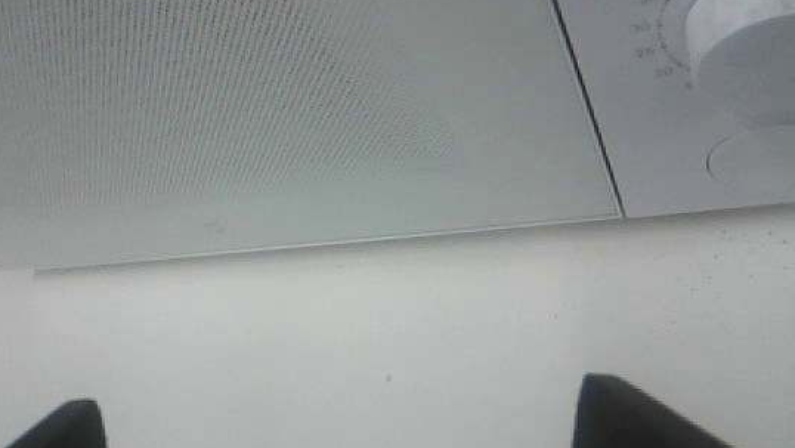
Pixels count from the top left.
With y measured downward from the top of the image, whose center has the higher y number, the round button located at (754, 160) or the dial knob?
the round button

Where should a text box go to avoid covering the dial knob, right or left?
left

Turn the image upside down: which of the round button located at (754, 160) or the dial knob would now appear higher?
the round button

